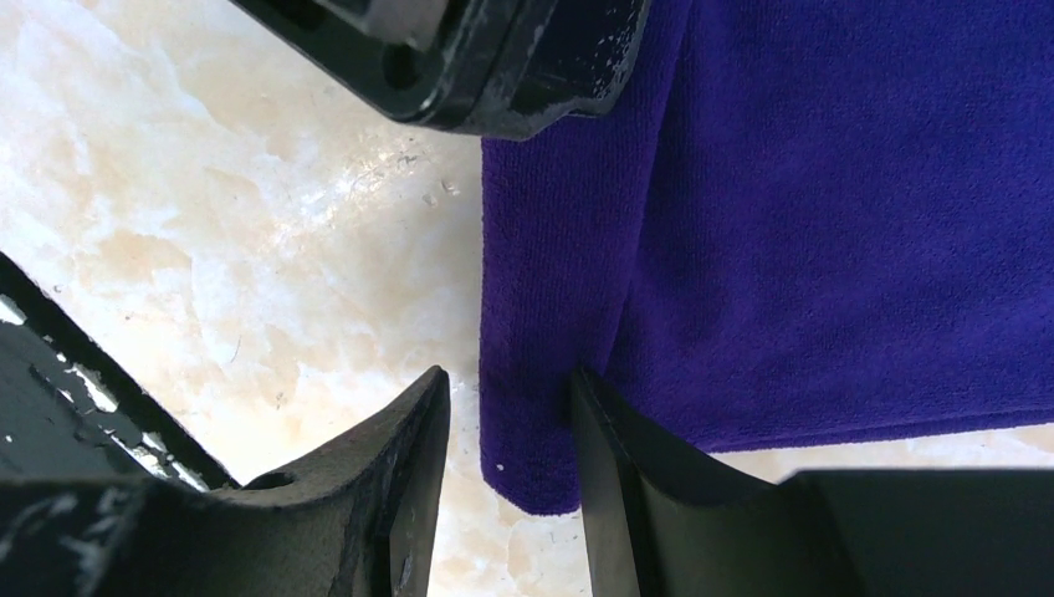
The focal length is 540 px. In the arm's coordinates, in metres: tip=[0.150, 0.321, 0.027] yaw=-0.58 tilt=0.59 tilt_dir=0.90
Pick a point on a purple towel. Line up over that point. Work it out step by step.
Purple towel: at (769, 241)
Spot straight below the gripper: (513, 376)
Gap right in the image: about 0.069 m
Gap up in the image: about 0.037 m
Image right, in the arm's axes = (cos(yaw), sin(yaw)) = (cos(-0.58), sin(-0.58)) = (0.836, -0.548)
Image up, in the arm's axes = (-sin(yaw), cos(yaw)) = (0.548, 0.836)
Move = gap right * image right + gap up * image up = 0.069 * (0.836, -0.548) + 0.037 * (0.548, 0.836) = (0.078, -0.007) m
Target = tip + move = (0.150, 0.321) + (0.078, -0.007) = (0.228, 0.314) m
Length of the move = sqrt(0.078^2 + (-0.007)^2) = 0.078 m
Lined up already (within 0.02 m)? 0.078 >= 0.02, so no
